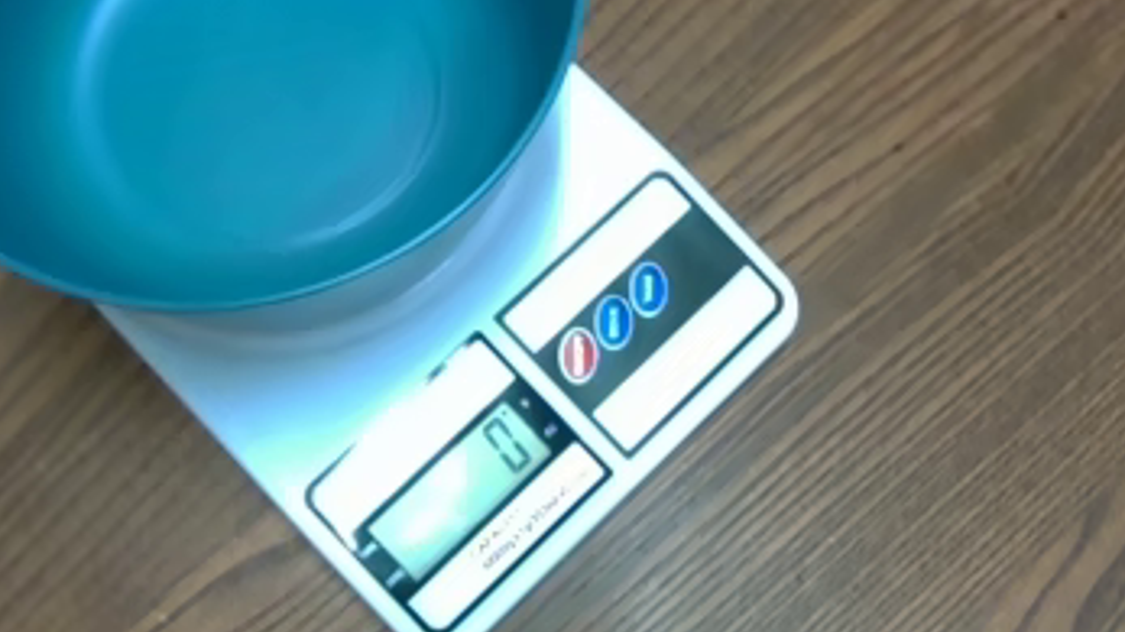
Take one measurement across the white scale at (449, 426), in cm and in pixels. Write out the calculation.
Physical span ≈ 15.1 cm
Opposite edges: (270, 494), (653, 139)
Span in pixels = √((653 − 270)² + (494 − 139)²) = 522 px
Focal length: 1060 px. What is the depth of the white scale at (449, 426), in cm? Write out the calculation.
Depth = focal length × physical span ÷ span in pixels = 1060 × 15.1 ÷ 522 = 30.7 cm
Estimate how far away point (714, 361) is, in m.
0.307
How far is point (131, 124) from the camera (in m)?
0.289
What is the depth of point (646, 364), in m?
0.305
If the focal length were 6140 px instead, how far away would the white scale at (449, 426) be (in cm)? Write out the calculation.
Depth = focal length × physical span ÷ span in pixels = 6140 × 15.1 ÷ 522 = 177.6 cm
